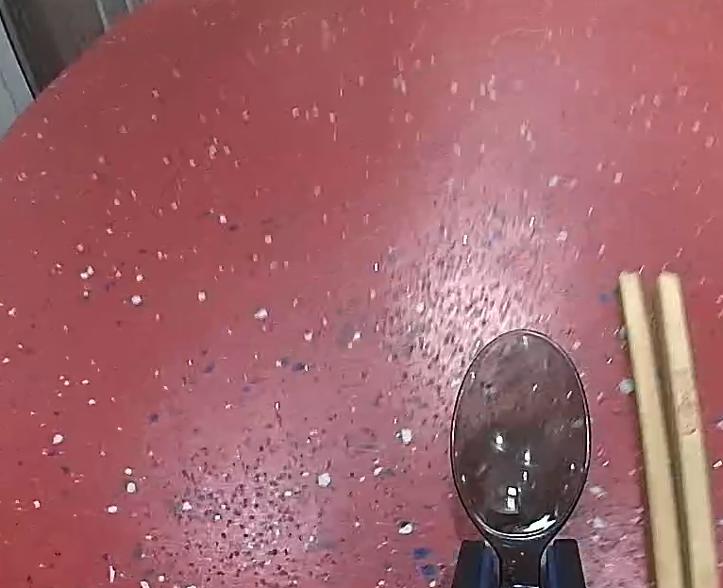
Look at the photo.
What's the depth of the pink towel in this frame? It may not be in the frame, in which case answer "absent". absent
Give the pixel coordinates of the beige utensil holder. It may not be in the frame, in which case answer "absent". absent
Need depth of the spoon from the camera. It may not be in the frame, in which case answer "absent". about 0.114 m
In terms of distance from the camera, does the spot at (x=542, y=198) exceed the spot at (x=529, y=486)? Answer yes or no. yes
